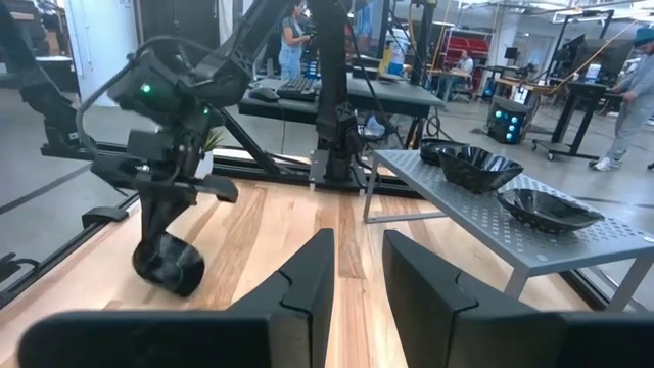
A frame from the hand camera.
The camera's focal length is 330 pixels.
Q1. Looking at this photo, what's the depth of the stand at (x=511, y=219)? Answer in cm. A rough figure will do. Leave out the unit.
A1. 38

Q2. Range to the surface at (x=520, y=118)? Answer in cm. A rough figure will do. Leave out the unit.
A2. 430

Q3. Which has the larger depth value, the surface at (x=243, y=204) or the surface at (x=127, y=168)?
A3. surface at (x=243, y=204)

